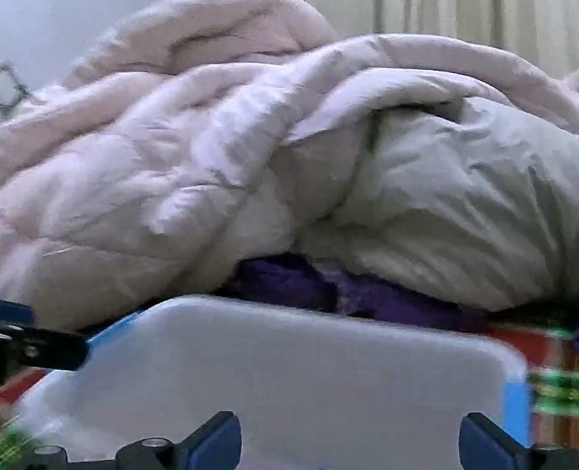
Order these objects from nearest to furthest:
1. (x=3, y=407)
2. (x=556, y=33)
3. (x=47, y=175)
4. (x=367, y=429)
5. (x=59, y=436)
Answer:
(x=59, y=436) < (x=367, y=429) < (x=3, y=407) < (x=47, y=175) < (x=556, y=33)

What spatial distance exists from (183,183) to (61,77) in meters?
0.48

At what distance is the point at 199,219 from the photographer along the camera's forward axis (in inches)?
23.40

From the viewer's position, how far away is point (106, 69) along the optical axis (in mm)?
787

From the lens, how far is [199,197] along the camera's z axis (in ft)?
1.94

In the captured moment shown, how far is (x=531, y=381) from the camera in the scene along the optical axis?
465 mm

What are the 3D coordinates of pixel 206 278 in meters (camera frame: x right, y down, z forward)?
(-0.114, 0.058, 0.662)

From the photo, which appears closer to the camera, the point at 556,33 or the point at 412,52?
the point at 412,52

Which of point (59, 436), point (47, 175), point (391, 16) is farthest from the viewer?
point (391, 16)

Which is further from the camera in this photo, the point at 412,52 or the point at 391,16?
the point at 391,16

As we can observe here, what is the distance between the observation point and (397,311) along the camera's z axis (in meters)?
0.60

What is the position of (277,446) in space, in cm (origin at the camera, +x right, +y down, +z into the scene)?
(-1.3, 17.0, 37.0)

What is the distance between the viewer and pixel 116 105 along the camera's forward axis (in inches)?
28.59

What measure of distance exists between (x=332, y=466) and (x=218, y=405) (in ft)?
0.35

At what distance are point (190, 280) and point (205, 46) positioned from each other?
410 mm

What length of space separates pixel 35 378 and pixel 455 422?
488mm

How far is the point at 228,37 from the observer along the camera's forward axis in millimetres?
788

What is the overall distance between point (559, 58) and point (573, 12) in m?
0.21

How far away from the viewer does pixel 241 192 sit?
619 millimetres

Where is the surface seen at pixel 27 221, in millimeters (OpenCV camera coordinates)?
(-350, -29, 587)

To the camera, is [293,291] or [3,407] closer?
[3,407]

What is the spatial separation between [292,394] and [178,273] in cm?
32.2

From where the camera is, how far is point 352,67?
60.8 cm
